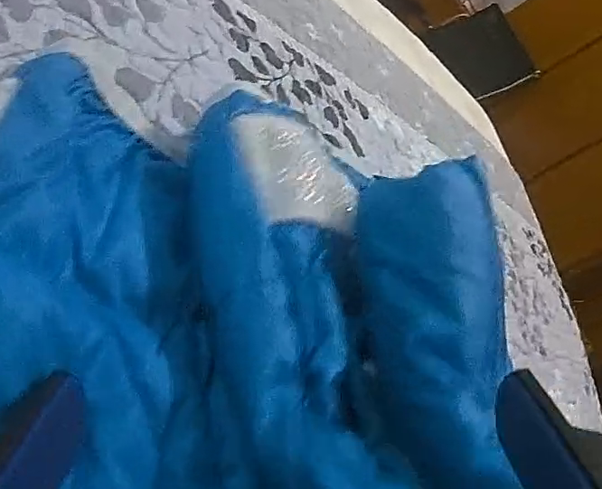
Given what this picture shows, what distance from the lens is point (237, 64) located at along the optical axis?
0.367 meters

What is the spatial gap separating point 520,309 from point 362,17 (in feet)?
1.371

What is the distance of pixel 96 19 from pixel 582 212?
1766 mm

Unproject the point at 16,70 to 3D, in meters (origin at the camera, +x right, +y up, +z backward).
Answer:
(-0.125, 0.077, -0.215)

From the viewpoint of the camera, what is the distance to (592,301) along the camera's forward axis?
1838 millimetres

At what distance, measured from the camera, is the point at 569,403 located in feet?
2.104

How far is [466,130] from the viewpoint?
81.3 centimetres

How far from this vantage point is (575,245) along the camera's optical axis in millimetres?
1688

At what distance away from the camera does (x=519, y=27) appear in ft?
6.465

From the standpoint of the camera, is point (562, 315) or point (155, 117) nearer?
point (155, 117)

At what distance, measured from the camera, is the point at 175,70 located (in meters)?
0.309

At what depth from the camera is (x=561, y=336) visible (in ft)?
2.429

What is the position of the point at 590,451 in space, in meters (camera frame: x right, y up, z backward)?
(0.051, -0.036, -0.083)

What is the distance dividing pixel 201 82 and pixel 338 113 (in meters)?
0.159

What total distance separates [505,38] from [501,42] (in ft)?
0.089

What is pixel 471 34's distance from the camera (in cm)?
202.3

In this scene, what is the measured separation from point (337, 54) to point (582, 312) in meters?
1.725

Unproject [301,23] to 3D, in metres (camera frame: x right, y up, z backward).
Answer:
(0.001, 0.207, -0.492)

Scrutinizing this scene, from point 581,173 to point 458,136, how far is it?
121.7 cm
